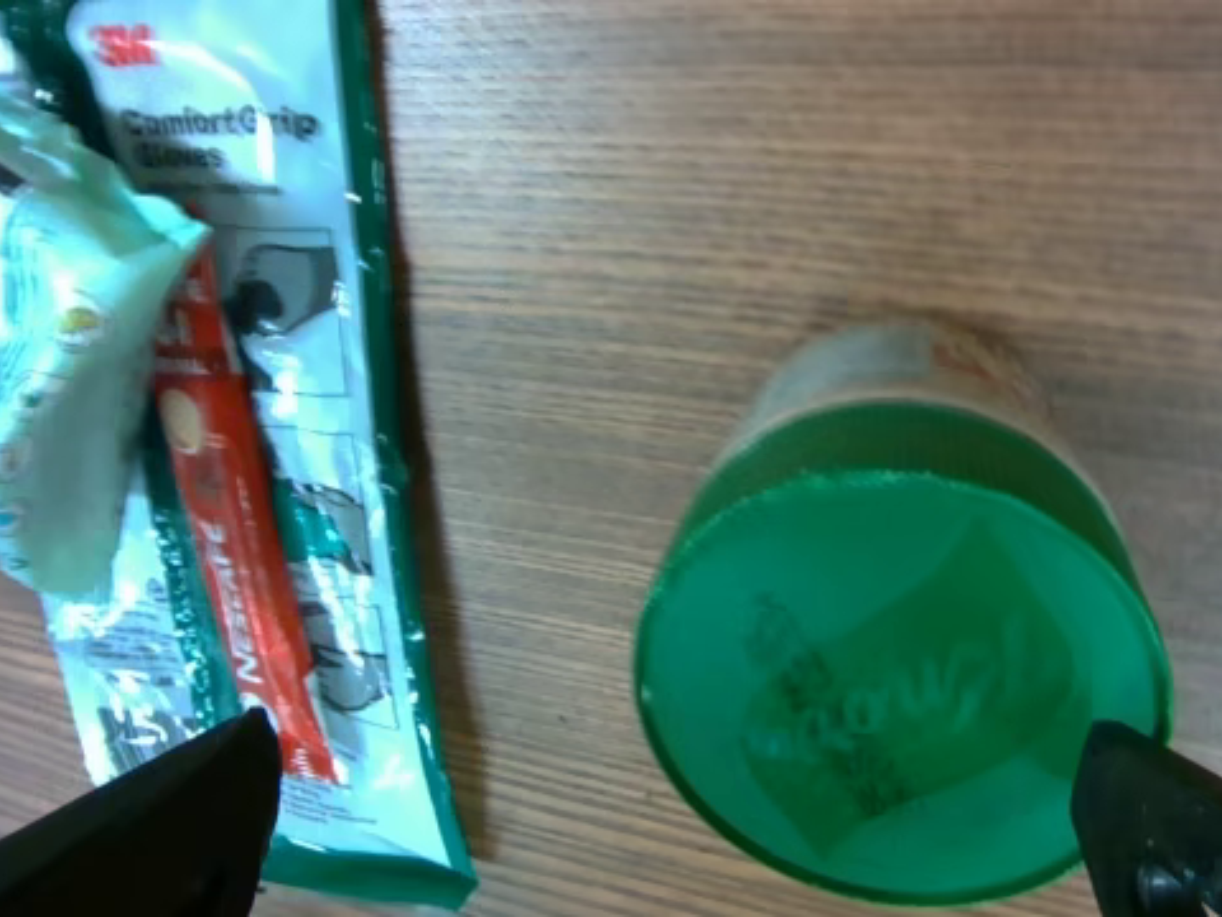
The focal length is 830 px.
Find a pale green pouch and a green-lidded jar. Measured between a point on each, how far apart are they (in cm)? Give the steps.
Pale green pouch: at (36, 255), depth ≈ 15.8 cm
Green-lidded jar: at (897, 638), depth ≈ 9.6 cm
Difference in the image plane ≈ 16.1 cm
Depth difference = 15.8 - 9.6 = 6.2 cm
Straight-line distance = √(difference in the image plane² + depth difference²) = √(16.1² + 6.2²) = 17.3 cm
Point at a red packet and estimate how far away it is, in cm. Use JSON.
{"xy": [207, 411], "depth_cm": 19.7}
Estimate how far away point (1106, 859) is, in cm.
8.8
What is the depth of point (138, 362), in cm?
19.0
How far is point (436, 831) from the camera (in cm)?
24.6
